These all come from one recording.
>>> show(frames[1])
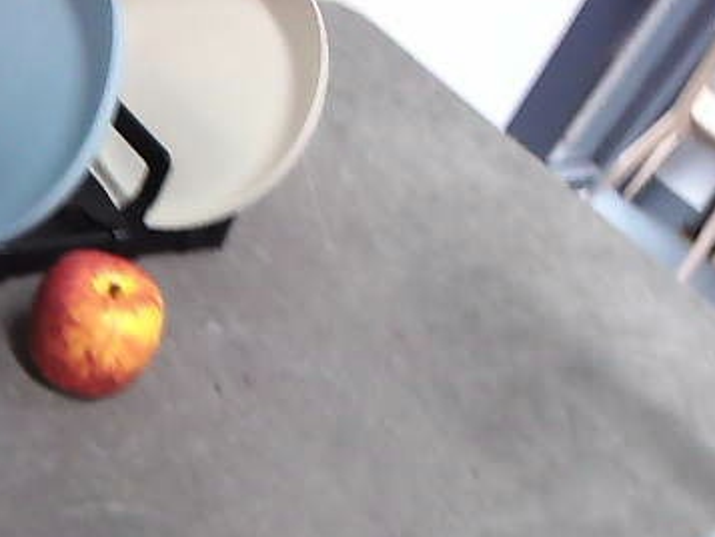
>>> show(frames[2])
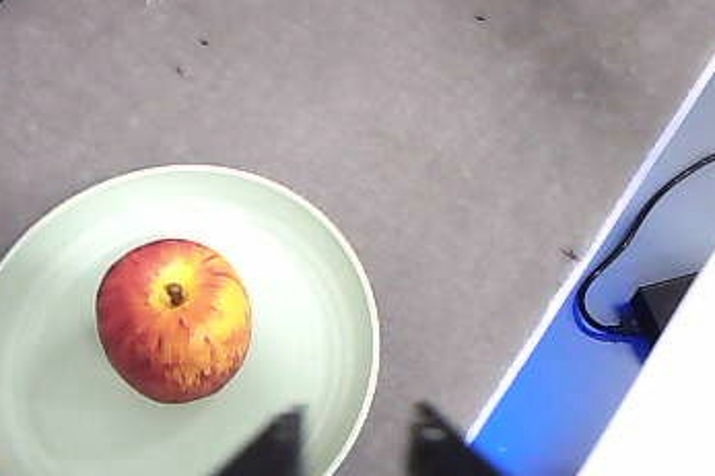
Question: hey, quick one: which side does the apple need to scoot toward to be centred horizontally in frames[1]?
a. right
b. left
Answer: a

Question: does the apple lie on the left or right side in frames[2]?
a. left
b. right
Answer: a

